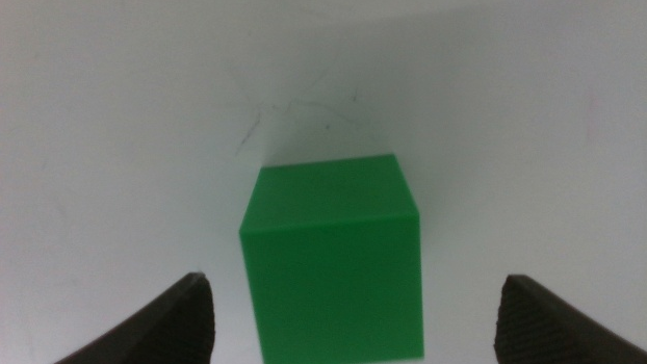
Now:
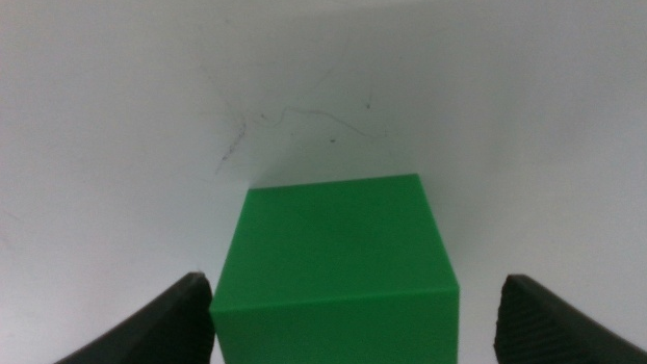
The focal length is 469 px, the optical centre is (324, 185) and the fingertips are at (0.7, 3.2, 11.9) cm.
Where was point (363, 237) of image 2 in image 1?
[349, 191]
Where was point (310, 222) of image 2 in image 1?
[309, 184]
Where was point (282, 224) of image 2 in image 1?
[288, 186]
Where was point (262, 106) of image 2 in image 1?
[274, 99]
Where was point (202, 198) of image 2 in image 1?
[224, 175]
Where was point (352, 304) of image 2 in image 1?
[339, 228]
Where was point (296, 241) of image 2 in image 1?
[299, 195]
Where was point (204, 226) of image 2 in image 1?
[225, 200]
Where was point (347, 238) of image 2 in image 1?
[337, 192]
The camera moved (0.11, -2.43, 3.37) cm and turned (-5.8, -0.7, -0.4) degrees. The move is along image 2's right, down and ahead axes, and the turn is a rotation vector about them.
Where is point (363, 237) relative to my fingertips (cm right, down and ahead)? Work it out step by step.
In image 1: (349, 191)
Lens distortion: small
Without the rotation = (349, 191) rotated by (5.8, 0.7, 0.4) degrees = (355, 144)
Disparity in y = 144 − 237 = -93 px
Pixels from centre = 144 − 185 = -41 px
Depth = (focal length × move down − pixels from centre × move ahead) / disparity = (469 × (-2.43) − (-41) × 3.37) / (-93) = (-1139.67 − (-138.17)) / (-93) = -1001.5 / (-93) = 10.8 cm
Right of the camera = (x − centre x) × depth / focal length = (363 − 324) × 10.8 / 469 = 0.9 cm
Down from the camera = (y − centre y) × depth / focal length = (237 − 185) × 10.8 / 469 = 1.2 cm
Offset = (right, down, depth) − fingertips = (0.9, 1.2, 10.8) − (0.7, 3.2, 11.9) = (0.2, -2.0, -1.1) cm
Is that point where the fingertips would close? no
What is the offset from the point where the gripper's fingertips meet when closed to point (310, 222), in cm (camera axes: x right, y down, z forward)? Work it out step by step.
In image 1: (309, 184)
Lens distortion: small
Without the rotation = (309, 184) rotated by (5.8, 0.7, 0.4) degrees = (315, 136)
Disparity in y = 136 − 222 = -86 px
Pixels from centre = 136 − 185 = -49 px
Depth = (focal length × move down − pixels from centre × move ahead) / disparity = (469 × (-2.43) − (-49) × 3.37) / (-86) = (-1139.67 − (-165.13)) / (-86) = -974.54 / (-86) = 11.3 cm
Right of the camera = (x − centre x) × depth / focal length = (310 − 324) × 11.3 / 469 = -0.3 cm
Down from the camera = (y − centre y) × depth / focal length = (222 − 185) × 11.3 / 469 = 0.9 cm
Offset = (right, down, depth) − fingertips = (-0.3, 0.9, 11.3) − (0.7, 3.2, 11.9) = (-1.0, -2.3, -0.6) cm
Is that point where the fingertips would close? no
